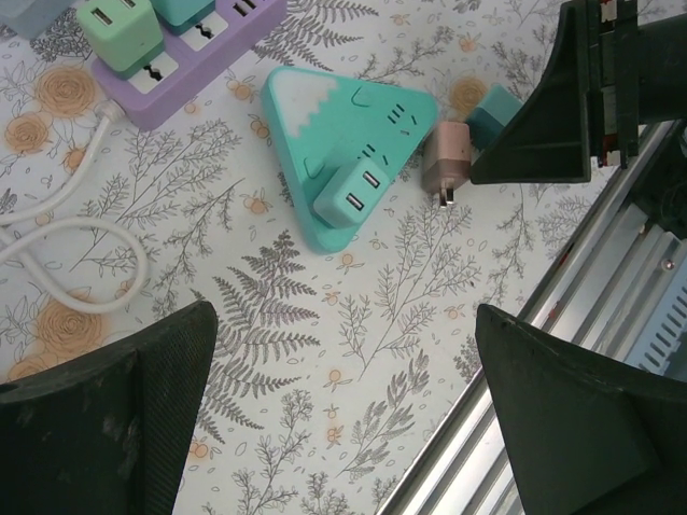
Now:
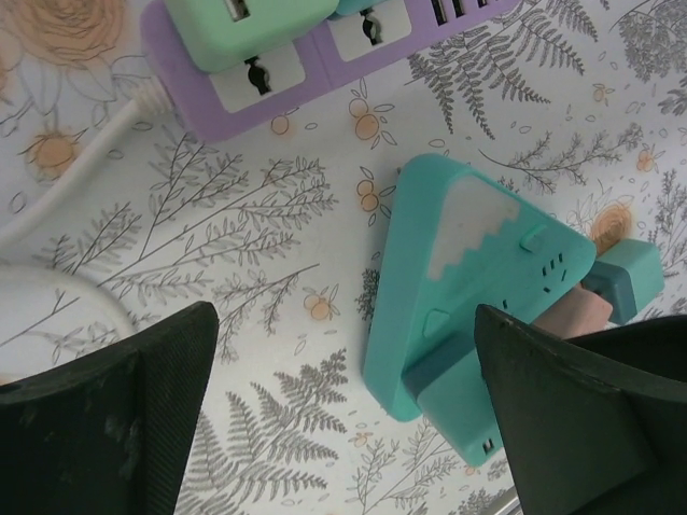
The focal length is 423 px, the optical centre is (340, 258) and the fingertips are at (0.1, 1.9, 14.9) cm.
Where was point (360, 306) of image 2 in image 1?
[285, 197]
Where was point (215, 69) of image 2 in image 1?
[124, 68]
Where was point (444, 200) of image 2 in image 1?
[276, 89]
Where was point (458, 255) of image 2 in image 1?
[305, 118]
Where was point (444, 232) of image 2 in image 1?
[284, 106]
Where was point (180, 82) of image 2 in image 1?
[116, 89]
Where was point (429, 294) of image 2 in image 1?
[297, 147]
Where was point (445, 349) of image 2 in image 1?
[333, 180]
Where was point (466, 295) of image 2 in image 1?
[329, 143]
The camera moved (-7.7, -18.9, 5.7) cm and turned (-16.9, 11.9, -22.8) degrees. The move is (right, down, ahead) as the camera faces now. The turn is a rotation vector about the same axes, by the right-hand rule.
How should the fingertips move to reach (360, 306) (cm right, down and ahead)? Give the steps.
Same point in image 1: (285, 197)
Lens distortion: small
Without the rotation = (285, 197) rotated by (16.9, -11.9, 22.8) degrees = (243, 18)
Parallax in y = 18 - 306 = -288 px
Pixels from centre = 18 - 258 = -240 px
Depth = (focal length * move down - pixels from centre * move ahead) / parallax = (423 * (-18.9) - (-240) * 5.7) / (-288) = (-7994.7 - (-1368)) / (-288) = -6626.7 / (-288) = 23.0 cm
Right of the camera = (x - centre x) * depth / focal length = (360 - 340) * 23.0 / 423 = 1.1 cm
Down from the camera = (y - centre y) * depth / focal length = (306 - 258) * 23.0 / 423 = 2.6 cm
From the fingertips = (right, down, depth) - fingertips = (1.1, 2.6, 23.0) - (0.1, 1.9, 14.9) = (1.0, 0.7, 8.1) cm
If I closed now, would that point be between the fingertips? no
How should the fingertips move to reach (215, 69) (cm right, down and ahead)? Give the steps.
Same point in image 1: (124, 68)
Lens distortion: small
Without the rotation = (124, 68) rotated by (16.9, -11.9, 22.8) degrees = (87, -284)
Parallax in y = -284 - 69 = -353 px
Pixels from centre = -284 - 258 = -542 px
Depth = (focal length * move down - pixels from centre * move ahead) / parallax = (423 * (-18.9) - (-542) * 5.7) / (-353) = (-7994.7 - (-3089.4)) / (-353) = -4905.3 / (-353) = 13.9 cm
Right of the camera = (x - centre x) * depth / focal length = (215 - 340) * 13.9 / 423 = -4.1 cm
Down from the camera = (y - centre y) * depth / focal length = (69 - 258) * 13.9 / 423 = -6.2 cm
From the fingertips = (right, down, depth) - fingertips = (-4.1, -6.2, 13.9) - (0.1, 1.9, 14.9) = (-4.2, -8.1, -1.0) cm
If I closed now, would that point be between the fingertips? no
